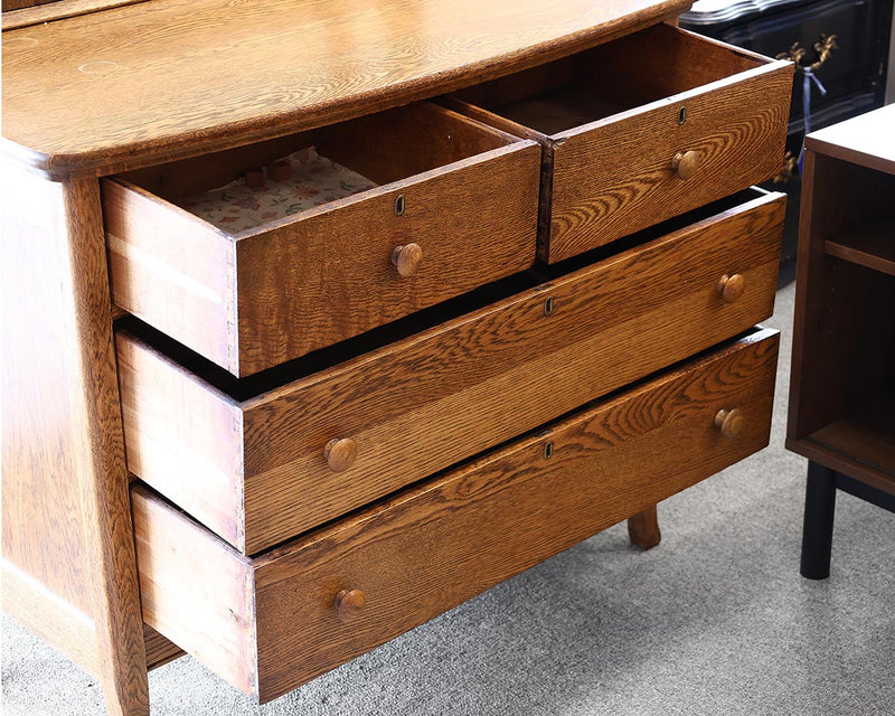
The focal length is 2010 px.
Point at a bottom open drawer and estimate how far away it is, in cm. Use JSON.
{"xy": [445, 527], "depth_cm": 283.4}
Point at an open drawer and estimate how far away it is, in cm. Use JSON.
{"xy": [434, 383], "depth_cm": 274.7}
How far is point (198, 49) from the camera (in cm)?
280.4
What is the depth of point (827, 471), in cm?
335.2
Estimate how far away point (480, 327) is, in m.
2.77
